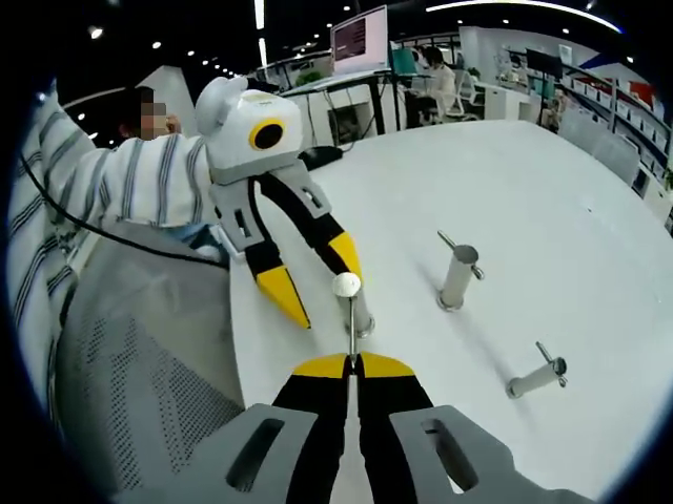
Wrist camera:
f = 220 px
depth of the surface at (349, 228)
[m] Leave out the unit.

0.279

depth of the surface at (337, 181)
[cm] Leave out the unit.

37.3

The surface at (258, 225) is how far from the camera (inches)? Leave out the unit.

6.1

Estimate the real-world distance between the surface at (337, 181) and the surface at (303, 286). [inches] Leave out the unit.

8.6

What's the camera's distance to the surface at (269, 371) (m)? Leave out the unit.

0.169

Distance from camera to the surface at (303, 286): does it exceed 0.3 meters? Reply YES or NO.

NO

